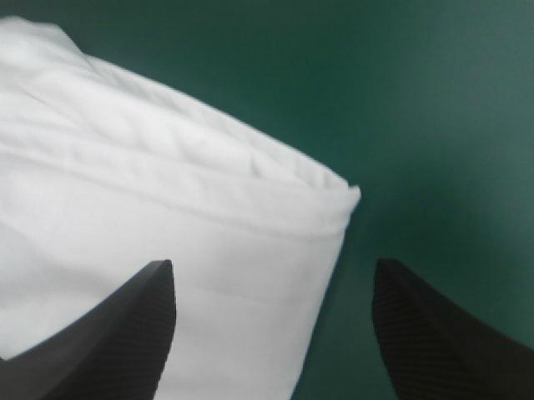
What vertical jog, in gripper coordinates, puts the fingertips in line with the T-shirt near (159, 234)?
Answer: 39 millimeters down
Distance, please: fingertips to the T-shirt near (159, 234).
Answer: 129 millimeters
